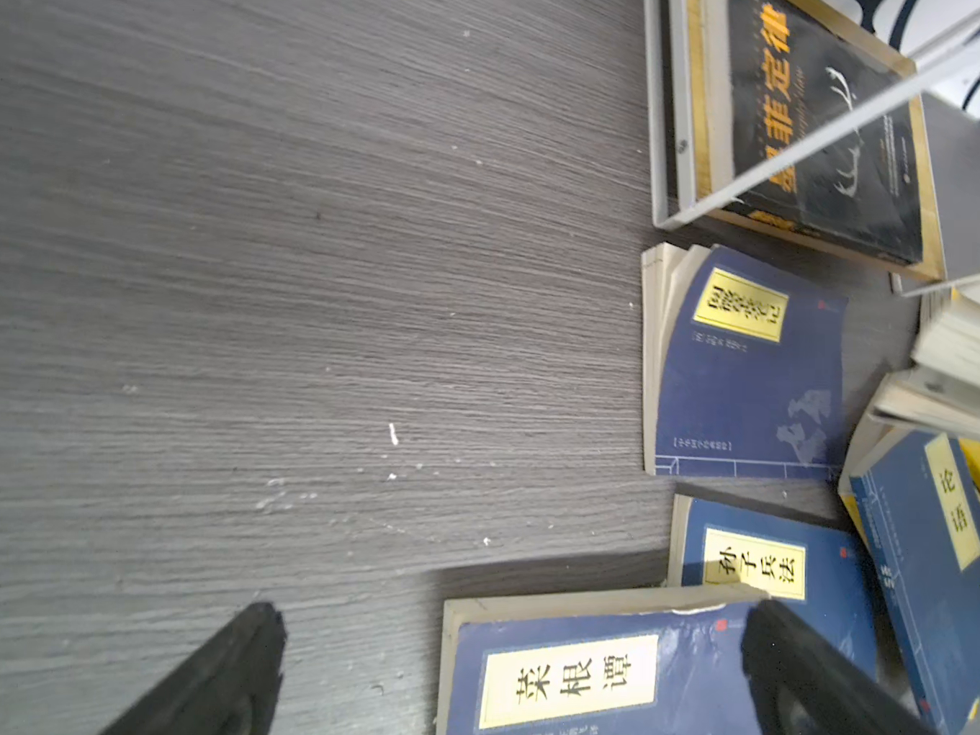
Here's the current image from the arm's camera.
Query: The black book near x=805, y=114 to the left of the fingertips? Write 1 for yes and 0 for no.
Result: 0
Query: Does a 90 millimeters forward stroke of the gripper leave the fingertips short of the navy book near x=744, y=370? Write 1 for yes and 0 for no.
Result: 1
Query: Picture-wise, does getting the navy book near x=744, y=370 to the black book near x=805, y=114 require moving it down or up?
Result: up
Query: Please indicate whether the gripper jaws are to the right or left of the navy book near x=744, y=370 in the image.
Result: left
